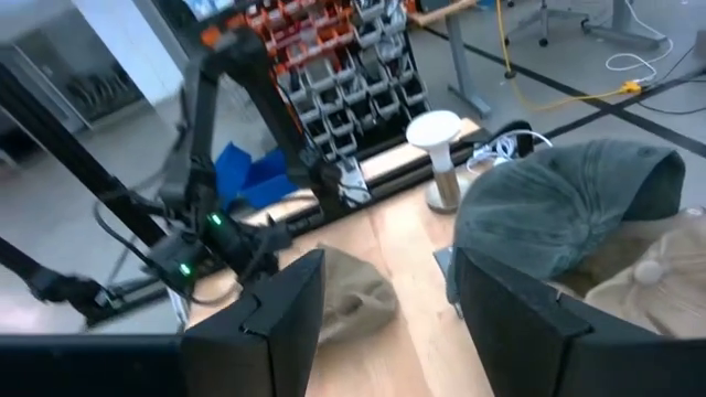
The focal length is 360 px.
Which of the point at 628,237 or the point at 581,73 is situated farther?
the point at 581,73

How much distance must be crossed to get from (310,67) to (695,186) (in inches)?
82.97

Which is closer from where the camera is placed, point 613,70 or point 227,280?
point 227,280

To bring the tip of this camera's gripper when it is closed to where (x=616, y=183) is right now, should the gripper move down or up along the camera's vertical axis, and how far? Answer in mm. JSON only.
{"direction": "up", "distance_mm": 31}

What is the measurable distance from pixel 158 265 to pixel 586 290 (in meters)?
0.486

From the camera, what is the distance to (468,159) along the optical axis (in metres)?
0.764

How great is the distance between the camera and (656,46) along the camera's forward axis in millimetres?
2422

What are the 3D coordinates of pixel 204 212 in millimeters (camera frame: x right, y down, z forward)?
(-209, 15, 497)

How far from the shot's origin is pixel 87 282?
806 mm

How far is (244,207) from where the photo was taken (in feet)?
9.178

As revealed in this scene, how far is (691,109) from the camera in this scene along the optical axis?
187.1 centimetres

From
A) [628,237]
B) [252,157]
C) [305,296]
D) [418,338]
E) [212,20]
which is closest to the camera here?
[305,296]

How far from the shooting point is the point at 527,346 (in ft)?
0.227

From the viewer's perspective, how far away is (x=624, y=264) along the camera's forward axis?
0.273m

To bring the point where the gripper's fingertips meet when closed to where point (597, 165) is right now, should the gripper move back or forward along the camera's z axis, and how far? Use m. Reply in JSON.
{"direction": "forward", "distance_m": 0.151}

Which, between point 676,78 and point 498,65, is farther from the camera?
point 498,65

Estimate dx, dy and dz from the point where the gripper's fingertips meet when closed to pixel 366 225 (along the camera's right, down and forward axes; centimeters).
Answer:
(1.6, 3.2, 64.3)

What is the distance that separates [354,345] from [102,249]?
3375mm

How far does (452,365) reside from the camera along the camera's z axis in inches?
18.40

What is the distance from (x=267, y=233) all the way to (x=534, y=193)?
1.315ft

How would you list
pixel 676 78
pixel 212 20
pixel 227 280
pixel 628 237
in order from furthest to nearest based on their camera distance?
1. pixel 212 20
2. pixel 676 78
3. pixel 227 280
4. pixel 628 237

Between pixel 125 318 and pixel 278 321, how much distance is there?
956mm

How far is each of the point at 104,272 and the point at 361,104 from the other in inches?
94.07

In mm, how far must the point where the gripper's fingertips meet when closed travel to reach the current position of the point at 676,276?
232

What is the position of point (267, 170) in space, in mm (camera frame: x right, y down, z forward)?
(-698, -253, 2869)

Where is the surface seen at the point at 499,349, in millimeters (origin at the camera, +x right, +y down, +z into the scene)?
(33, 33, 80)

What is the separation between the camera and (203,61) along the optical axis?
0.519 meters
